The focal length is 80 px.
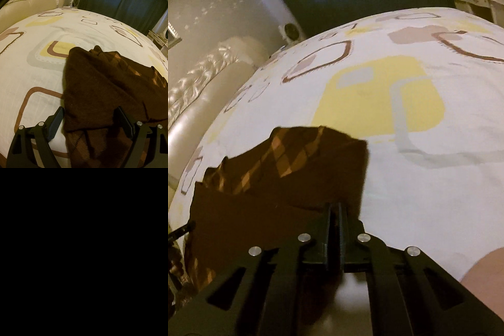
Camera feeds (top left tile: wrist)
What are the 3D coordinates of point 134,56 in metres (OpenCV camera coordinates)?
(0.188, -0.105, 0.244)

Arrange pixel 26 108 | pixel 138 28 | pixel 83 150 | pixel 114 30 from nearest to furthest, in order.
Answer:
pixel 83 150, pixel 26 108, pixel 114 30, pixel 138 28

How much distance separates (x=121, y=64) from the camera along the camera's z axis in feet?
0.58

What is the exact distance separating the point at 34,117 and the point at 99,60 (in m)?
0.14

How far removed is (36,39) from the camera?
0.20m

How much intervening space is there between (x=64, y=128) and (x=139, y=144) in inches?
3.39

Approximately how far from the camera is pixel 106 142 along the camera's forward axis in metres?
0.08

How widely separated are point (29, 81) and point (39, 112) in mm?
63

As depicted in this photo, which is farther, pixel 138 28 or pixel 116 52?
pixel 138 28

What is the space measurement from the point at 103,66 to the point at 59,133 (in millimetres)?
126

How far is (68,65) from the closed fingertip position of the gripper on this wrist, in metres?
0.08

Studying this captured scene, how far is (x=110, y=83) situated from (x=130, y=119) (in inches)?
2.60

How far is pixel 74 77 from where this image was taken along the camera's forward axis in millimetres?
119

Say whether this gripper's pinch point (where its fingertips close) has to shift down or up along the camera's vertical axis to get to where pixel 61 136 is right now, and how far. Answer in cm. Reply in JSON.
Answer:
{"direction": "down", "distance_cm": 3.0}

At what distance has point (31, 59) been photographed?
150 mm

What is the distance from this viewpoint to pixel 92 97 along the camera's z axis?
0.344 feet

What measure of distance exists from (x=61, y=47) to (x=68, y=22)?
28.1 cm

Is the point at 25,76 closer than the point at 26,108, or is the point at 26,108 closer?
the point at 26,108

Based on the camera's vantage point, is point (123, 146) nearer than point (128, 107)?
Yes

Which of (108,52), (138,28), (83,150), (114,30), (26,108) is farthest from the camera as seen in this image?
(138,28)

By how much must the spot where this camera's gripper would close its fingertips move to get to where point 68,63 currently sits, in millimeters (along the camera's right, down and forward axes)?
(-38, -75, 7)

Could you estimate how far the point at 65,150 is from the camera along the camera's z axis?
75 mm

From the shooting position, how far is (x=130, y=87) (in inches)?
4.82

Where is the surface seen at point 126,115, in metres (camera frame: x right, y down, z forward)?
(0.051, 0.037, 0.079)

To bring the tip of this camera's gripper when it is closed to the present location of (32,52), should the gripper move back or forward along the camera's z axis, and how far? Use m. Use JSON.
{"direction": "forward", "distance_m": 0.035}

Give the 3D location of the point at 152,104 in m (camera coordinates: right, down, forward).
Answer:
(0.140, 0.041, 0.114)

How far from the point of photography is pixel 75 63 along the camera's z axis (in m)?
0.13
